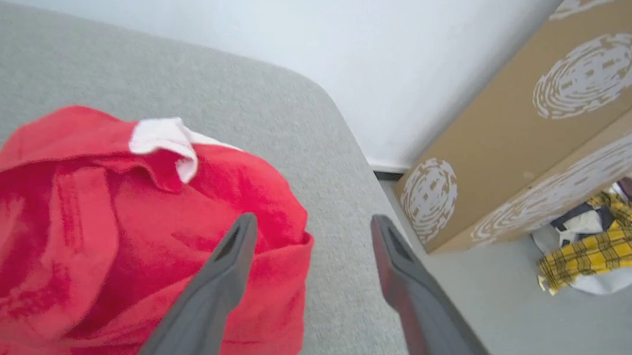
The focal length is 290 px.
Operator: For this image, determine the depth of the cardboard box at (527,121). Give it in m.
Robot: 0.575 m
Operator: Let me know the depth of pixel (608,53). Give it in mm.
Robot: 455 mm
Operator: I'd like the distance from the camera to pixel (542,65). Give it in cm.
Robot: 54.8 cm
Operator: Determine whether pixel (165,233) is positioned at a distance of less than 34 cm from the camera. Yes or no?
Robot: Yes
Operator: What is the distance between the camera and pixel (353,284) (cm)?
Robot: 22.5 cm
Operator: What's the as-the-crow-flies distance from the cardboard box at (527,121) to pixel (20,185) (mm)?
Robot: 722 mm
